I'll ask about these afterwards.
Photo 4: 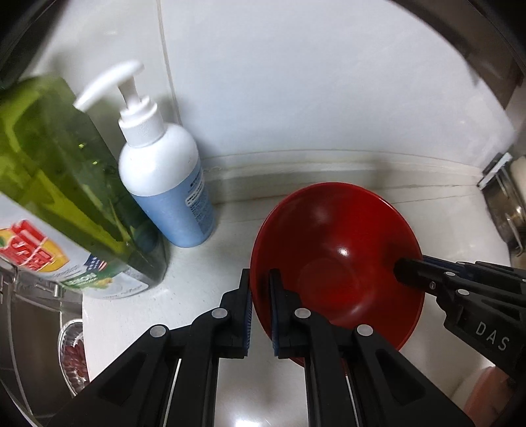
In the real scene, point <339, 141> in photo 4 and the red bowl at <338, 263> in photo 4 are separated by 12.5 centimeters, point to point.
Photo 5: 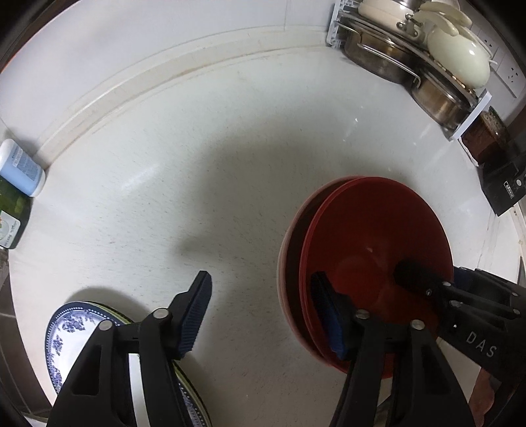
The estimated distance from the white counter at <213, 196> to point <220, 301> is 9.3 centimeters.
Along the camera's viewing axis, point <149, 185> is 18.4 centimeters out.
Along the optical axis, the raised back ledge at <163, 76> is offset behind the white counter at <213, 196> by 6.3 centimeters.
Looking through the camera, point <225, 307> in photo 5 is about 14.8 centimeters away.
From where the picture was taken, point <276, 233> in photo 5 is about 17.1 centimeters away.
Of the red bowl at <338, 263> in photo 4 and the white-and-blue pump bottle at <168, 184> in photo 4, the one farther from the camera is the red bowl.
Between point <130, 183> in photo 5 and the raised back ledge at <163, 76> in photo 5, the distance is 21.3 centimeters.
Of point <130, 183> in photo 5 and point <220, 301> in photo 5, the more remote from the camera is point <130, 183> in photo 5.
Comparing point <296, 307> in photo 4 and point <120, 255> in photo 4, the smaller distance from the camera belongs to point <296, 307> in photo 4.
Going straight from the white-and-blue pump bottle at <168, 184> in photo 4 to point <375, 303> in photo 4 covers 16.0 centimeters.
